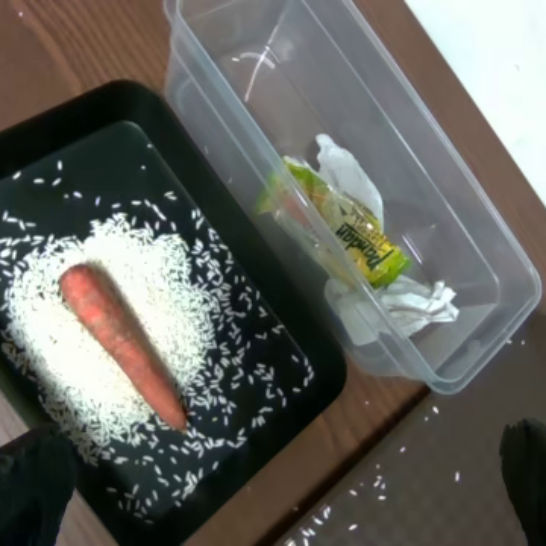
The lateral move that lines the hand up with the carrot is 10.9cm to the left.
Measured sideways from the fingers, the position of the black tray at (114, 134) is 12.8cm to the left.
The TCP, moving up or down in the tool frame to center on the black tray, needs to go 0.4cm up.
